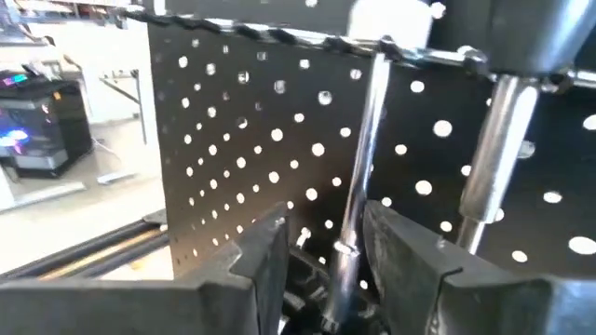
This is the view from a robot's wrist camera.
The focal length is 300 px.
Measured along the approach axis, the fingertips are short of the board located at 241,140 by 7.4 cm.
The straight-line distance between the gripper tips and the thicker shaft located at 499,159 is 5.7 cm.
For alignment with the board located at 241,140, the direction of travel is left.
